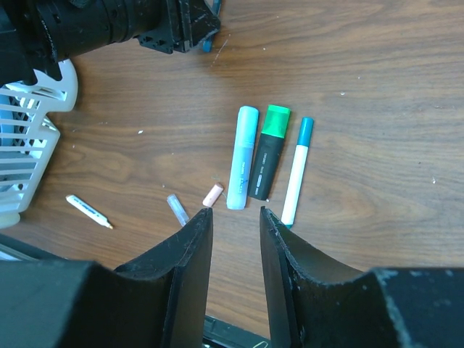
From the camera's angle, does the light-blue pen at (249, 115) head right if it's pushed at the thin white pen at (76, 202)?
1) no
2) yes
1
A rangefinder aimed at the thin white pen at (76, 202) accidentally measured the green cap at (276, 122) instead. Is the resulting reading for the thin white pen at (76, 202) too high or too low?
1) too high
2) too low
2
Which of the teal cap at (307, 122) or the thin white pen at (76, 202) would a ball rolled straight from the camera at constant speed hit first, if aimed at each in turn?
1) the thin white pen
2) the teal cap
2
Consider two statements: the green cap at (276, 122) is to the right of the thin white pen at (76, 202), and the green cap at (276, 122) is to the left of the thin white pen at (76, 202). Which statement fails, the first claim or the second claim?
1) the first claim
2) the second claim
2
